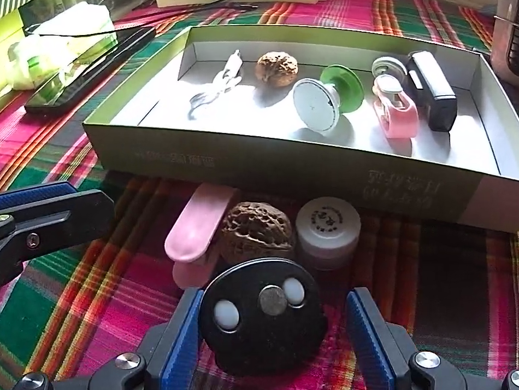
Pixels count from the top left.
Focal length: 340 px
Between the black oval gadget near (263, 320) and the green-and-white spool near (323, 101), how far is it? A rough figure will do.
5 inches

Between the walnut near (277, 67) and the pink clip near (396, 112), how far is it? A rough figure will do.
4 inches

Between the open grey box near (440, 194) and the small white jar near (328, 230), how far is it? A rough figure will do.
2 inches

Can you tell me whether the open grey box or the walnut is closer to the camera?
the open grey box

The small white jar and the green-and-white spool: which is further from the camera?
the green-and-white spool

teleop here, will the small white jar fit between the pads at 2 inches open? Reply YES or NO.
YES

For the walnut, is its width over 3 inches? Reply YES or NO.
NO

